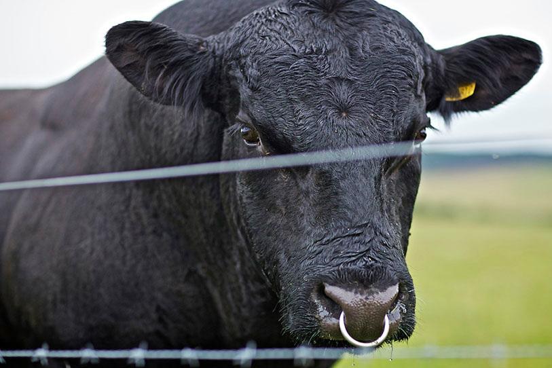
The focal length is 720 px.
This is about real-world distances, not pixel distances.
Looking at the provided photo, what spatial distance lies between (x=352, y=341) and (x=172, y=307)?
1512 millimetres

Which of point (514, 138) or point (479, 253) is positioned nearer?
point (514, 138)

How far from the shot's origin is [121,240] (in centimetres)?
387

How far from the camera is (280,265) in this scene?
3002 mm

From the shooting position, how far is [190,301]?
3822 millimetres

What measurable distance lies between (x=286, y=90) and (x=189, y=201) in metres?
1.08

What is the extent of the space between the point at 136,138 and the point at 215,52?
81cm

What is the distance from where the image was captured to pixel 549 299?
13.9m

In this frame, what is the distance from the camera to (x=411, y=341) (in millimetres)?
10336

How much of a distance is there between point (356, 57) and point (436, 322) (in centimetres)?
920

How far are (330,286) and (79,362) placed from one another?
195 centimetres

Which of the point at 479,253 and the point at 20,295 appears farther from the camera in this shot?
the point at 479,253

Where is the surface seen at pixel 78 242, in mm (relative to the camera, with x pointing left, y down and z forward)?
(1082, 318, 3965)

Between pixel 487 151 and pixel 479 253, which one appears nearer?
pixel 487 151

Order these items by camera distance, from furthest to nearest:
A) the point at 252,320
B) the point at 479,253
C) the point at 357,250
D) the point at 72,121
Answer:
the point at 479,253
the point at 72,121
the point at 252,320
the point at 357,250

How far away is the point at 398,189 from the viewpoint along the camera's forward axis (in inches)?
121

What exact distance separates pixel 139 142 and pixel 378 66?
4.97 feet

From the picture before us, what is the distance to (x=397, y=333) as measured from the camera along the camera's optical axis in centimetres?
267

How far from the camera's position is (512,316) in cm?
1211

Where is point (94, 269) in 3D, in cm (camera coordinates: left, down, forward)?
(97, 46, 387)

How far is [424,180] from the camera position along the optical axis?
54812 mm

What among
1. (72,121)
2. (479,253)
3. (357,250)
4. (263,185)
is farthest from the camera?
(479,253)

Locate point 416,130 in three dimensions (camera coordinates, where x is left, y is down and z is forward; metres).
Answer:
(-0.60, -0.23, 3.07)
